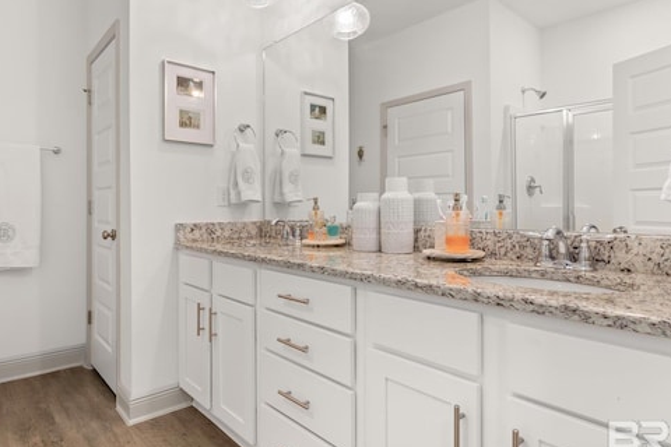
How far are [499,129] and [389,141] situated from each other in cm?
48

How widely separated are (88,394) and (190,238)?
1070 mm

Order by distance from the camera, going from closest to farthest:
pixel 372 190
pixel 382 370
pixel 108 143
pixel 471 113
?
1. pixel 382 370
2. pixel 471 113
3. pixel 372 190
4. pixel 108 143

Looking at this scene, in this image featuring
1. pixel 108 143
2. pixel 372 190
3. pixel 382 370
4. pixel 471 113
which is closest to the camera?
pixel 382 370

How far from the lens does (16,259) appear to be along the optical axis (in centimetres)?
243

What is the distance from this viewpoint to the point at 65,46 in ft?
8.70

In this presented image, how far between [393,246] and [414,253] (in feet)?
0.30

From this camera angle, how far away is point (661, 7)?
1226 millimetres

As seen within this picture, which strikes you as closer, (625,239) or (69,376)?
(625,239)

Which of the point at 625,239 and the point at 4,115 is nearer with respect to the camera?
the point at 625,239

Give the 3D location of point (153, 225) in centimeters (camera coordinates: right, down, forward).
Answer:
(-91, 1, 209)

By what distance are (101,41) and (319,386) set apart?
228cm

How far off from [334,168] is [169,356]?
1.27m

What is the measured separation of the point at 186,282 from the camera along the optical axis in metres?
2.08

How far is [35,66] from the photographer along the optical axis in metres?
2.55

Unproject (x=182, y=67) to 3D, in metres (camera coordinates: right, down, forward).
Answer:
(-0.80, -0.81, 2.18)

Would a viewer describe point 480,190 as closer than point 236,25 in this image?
Yes

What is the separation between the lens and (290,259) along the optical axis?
4.74ft

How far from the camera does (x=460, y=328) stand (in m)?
0.98

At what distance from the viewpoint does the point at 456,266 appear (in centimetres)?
138

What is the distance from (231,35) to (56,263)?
1.80 meters

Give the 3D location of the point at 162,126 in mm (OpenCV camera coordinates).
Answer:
(-871, -490, 2113)

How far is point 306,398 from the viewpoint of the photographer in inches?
54.3
